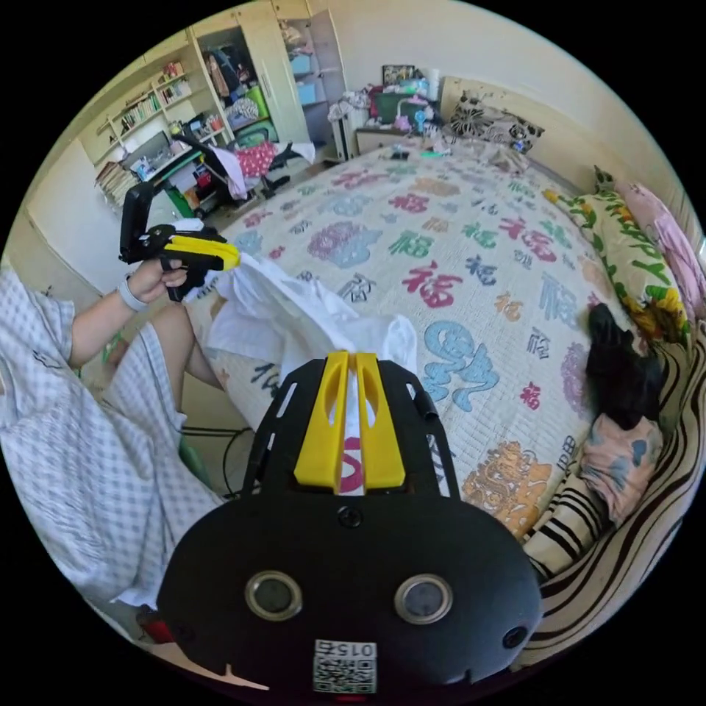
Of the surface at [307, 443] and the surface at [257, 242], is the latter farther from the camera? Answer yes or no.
yes

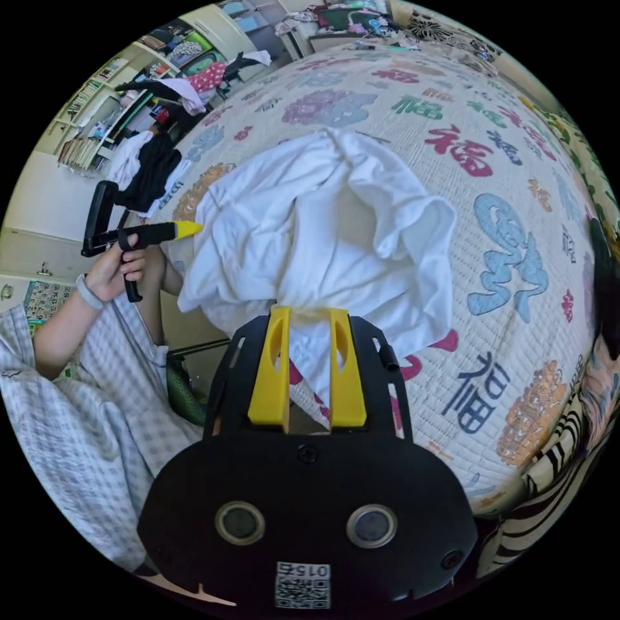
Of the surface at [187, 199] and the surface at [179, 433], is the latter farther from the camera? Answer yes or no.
no

